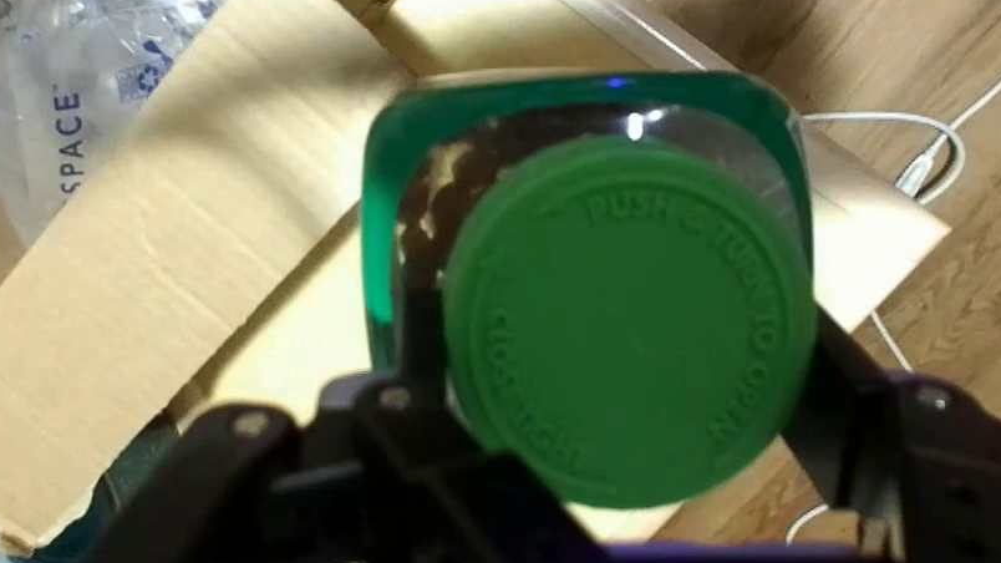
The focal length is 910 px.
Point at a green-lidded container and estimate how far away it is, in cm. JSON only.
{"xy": [590, 285], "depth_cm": 13.8}
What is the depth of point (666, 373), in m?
0.140
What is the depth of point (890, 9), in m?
1.209
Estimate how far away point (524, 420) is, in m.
0.142
